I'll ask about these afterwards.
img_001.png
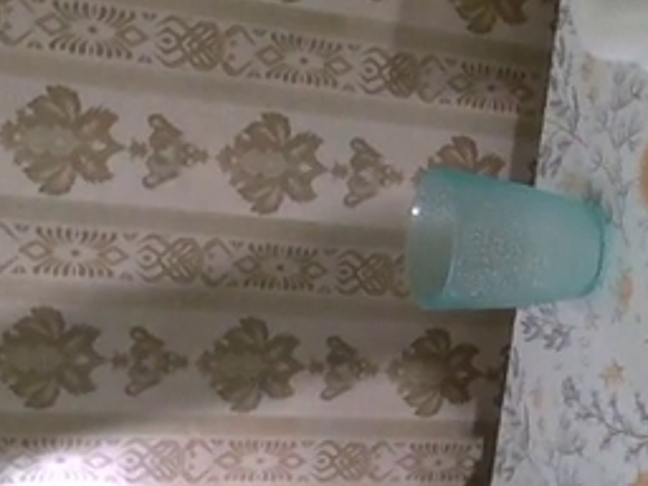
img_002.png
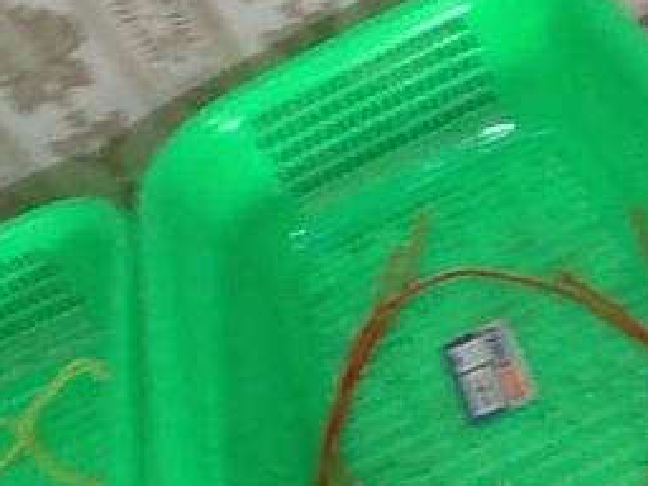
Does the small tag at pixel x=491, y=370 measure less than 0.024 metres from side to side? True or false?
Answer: False.
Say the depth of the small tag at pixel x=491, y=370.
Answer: ~0.480 metres.
